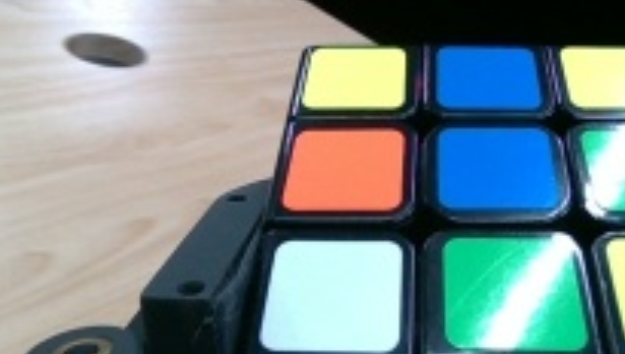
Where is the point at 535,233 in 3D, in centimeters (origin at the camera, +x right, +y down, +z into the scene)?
(2.9, 0.7, 8.3)

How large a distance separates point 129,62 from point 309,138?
0.374 m

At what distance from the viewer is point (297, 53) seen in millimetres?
544

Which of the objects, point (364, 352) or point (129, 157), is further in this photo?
point (129, 157)

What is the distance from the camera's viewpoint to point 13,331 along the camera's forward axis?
0.812ft

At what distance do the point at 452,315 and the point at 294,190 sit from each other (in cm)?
2.9

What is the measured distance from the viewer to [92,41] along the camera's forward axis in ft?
1.510

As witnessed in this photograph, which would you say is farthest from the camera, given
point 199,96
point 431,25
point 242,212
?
point 431,25

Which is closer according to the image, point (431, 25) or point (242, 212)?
point (242, 212)

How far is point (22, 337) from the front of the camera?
247mm

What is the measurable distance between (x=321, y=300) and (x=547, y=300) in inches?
1.08

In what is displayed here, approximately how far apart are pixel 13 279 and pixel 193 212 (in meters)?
0.088

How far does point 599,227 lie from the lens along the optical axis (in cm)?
8.2

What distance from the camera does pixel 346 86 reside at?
0.108 metres

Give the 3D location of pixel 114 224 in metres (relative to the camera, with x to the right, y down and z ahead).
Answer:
(-0.087, 0.022, 0.311)

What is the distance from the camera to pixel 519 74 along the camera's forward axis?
10.4cm

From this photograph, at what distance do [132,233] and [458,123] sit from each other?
236mm

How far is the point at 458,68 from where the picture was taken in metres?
0.107

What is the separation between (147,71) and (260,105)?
0.239ft

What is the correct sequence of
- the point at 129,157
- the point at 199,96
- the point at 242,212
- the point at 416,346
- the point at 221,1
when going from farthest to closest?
the point at 221,1
the point at 199,96
the point at 129,157
the point at 242,212
the point at 416,346

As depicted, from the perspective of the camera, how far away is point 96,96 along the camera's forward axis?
40.3cm

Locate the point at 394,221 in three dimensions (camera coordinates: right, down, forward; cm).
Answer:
(1.1, 0.6, 8.7)

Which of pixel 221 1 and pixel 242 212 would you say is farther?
pixel 221 1
